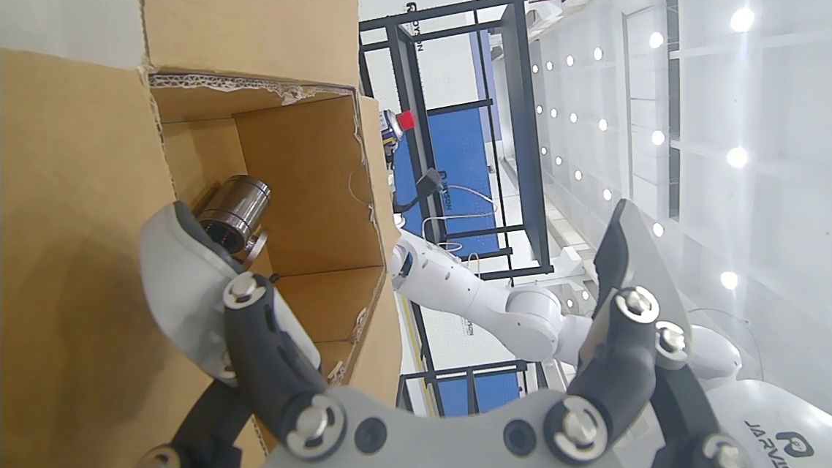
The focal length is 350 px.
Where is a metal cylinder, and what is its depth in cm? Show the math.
Pixel: (232, 213)
Edge pixels: (212, 195), (257, 225)
Apparent span = √((257 - 212)² + (225 - 195)²) = 54 px
Physical span ≈ 5.0 cm
Depth = focal length · physical span / apparent span = 350 · 5.0 / 54 = 32.4 cm
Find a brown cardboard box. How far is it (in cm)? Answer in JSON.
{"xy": [245, 79], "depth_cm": 18.2}
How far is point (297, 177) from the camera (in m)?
0.439
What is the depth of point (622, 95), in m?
5.527
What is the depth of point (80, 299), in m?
0.093
